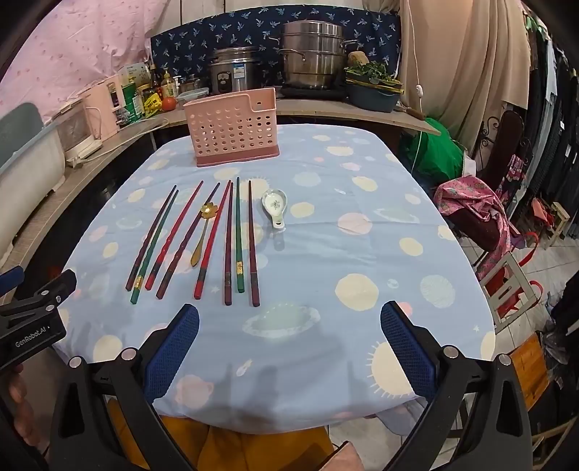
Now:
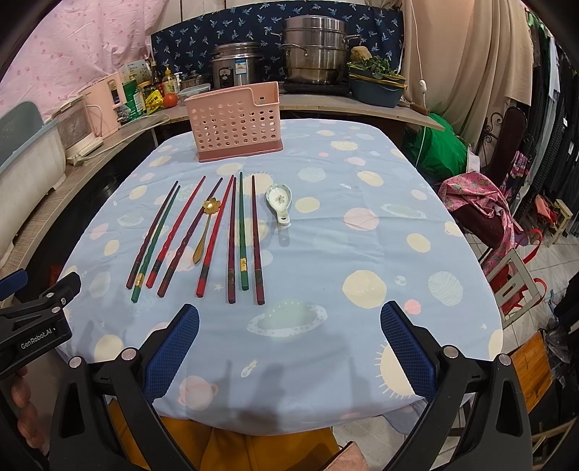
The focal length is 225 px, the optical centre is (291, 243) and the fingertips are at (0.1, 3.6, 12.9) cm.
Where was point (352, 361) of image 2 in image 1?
[350, 361]
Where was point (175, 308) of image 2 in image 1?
[174, 308]
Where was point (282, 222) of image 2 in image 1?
[277, 227]
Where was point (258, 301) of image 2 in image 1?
[254, 303]
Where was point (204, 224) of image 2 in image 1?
[202, 228]
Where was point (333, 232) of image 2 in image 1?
[326, 236]
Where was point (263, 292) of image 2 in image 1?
[258, 294]
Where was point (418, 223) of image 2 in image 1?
[411, 227]
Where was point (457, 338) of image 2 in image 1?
[451, 339]
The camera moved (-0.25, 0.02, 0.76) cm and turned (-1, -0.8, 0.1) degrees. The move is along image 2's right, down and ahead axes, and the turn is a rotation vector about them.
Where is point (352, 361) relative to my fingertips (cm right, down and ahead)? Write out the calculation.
Match in image 1: (350, 361)
Lens distortion: too large to triangulate
Estimated depth: about 17.4 cm
Right of the camera: about 5.5 cm
Down from the camera: about 10.5 cm
From the fingertips = (right, down, depth) - fingertips = (5.5, 10.5, 17.4) - (0.1, 3.6, 12.9) = (5.4, 6.9, 4.5) cm
Would the fingertips close on that exact spot? no
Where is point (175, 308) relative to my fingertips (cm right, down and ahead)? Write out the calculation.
Match in image 1: (174, 308)
Lens distortion: too large to triangulate
Estimated depth: about 21.5 cm
Right of the camera: about -12.6 cm
Down from the camera: about 7.0 cm
From the fingertips = (right, down, depth) - fingertips = (-12.6, 7.0, 21.5) - (0.1, 3.6, 12.9) = (-12.7, 3.4, 8.6) cm
Would the fingertips close on that exact spot? no
